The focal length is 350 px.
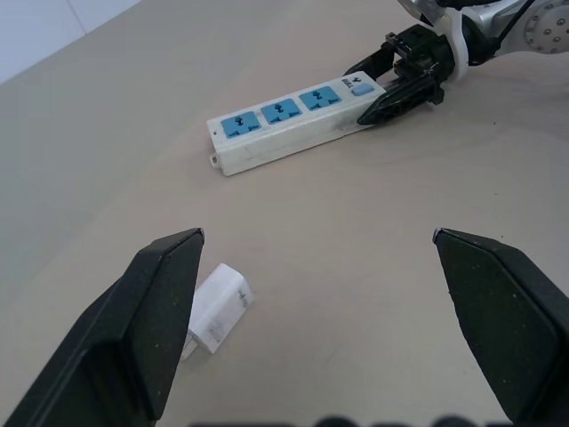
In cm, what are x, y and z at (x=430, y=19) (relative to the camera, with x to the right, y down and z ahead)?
(13.9, -18.7, 32.7)

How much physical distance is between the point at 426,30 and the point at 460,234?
1.055ft

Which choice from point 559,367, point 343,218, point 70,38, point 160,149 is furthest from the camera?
point 70,38

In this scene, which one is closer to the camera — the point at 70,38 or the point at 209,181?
the point at 209,181

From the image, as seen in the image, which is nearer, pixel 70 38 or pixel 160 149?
pixel 160 149

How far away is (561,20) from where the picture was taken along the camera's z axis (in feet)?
0.996

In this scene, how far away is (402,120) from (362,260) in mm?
171

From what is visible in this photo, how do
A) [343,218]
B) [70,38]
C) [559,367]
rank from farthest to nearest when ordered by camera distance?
[70,38], [343,218], [559,367]

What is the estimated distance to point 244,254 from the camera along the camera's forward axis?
0.899ft

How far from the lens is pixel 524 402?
2.59 inches

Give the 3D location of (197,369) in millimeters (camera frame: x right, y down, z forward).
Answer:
(-55, 98, 221)

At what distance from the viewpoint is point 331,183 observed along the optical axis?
31.0 centimetres

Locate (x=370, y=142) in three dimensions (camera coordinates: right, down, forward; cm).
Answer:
(8.3, -7.0, 33.6)

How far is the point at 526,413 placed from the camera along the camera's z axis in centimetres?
6.5

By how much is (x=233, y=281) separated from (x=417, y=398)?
127 mm

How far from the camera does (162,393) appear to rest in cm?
7.2

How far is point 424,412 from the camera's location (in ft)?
0.606

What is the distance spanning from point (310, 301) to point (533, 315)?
0.606ft

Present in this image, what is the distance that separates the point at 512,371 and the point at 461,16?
34.8 centimetres

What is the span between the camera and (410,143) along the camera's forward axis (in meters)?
0.326

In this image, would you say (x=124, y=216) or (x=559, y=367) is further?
(x=124, y=216)

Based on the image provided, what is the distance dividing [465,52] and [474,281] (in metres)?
0.314

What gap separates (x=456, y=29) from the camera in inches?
12.30
